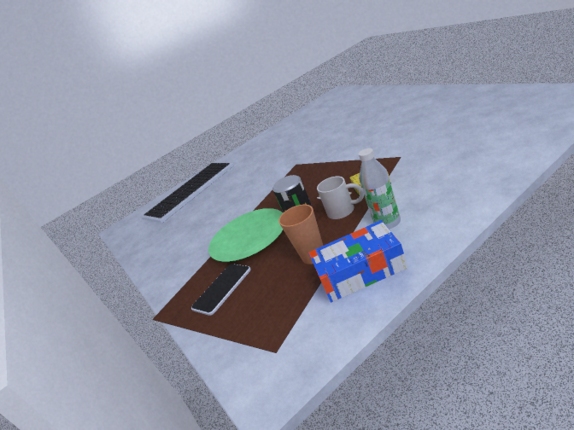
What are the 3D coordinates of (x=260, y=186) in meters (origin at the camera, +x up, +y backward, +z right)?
(0.091, -1.346, -0.083)

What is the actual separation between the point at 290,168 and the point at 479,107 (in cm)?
59.8

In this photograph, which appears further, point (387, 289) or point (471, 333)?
point (471, 333)

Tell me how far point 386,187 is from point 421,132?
0.456 metres

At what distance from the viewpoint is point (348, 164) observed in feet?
4.069

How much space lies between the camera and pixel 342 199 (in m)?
0.993

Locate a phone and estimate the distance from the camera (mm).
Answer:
(220, 289), 945 mm

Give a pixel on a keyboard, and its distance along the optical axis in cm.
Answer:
(186, 192), 149.6 cm

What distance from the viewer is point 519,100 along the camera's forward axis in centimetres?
117.4

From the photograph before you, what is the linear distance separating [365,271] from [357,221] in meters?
0.226

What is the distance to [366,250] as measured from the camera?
0.778 m

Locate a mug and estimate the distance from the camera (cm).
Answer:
(337,197), 98.6 cm

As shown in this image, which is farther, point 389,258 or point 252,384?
point 389,258

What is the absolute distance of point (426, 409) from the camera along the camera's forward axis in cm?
144.5

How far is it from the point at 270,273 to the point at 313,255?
0.152 meters

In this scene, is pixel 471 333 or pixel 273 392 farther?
pixel 471 333

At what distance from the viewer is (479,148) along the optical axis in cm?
104.2

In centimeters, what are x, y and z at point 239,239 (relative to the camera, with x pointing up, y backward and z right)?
(-6.4, -110.7, -12.4)

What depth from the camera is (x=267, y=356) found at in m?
0.743

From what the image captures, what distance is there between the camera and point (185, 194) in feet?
4.874

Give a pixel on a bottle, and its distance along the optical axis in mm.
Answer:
(377, 190), 863 mm
